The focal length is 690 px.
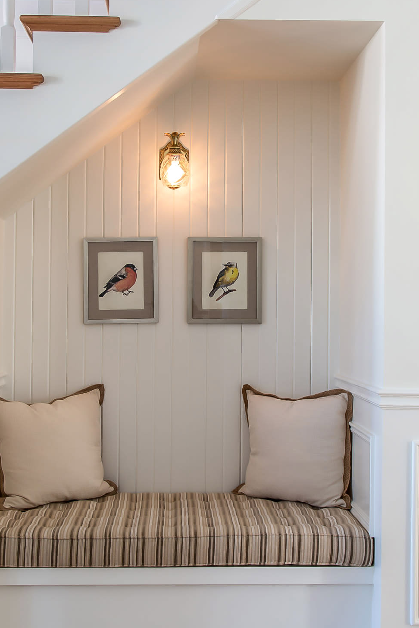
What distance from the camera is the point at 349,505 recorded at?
2.67m

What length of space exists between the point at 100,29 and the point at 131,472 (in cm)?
181

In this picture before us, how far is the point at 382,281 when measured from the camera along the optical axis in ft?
7.72

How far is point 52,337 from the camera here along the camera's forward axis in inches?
118

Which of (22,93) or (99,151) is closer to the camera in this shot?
(22,93)

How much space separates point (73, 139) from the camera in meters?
2.48

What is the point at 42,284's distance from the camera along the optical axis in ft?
9.81

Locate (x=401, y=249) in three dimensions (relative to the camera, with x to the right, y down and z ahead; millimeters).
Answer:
(648, -219, 2327)

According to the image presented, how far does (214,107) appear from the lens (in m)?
3.03

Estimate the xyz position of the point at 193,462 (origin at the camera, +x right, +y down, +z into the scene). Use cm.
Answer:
(-7, 65, 304)

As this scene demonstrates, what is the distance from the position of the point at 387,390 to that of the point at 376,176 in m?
0.75

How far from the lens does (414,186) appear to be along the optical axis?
7.61 feet

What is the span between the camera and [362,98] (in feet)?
8.57

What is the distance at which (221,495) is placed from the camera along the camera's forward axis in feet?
9.52

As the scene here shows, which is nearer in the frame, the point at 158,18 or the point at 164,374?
the point at 158,18

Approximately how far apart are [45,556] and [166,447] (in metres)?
0.79

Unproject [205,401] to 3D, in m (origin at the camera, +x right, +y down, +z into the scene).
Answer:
(-0.02, 0.38, 3.04)

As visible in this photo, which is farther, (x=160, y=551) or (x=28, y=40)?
(x=28, y=40)

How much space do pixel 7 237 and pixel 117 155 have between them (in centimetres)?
59

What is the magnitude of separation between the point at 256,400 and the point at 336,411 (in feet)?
1.11

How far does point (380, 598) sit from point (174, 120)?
81.1 inches
